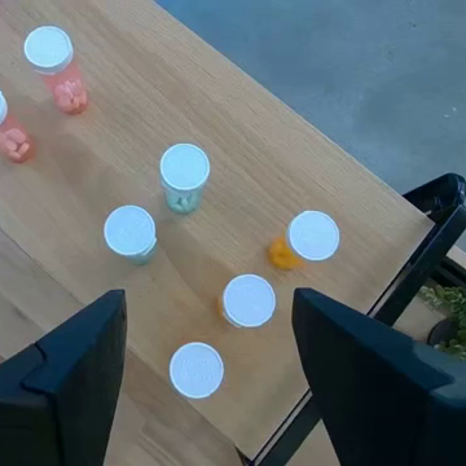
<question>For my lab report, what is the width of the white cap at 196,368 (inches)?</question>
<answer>Approximately 1.0 in.</answer>
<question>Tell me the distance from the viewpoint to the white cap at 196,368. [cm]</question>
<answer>Depth: 20.4 cm.</answer>
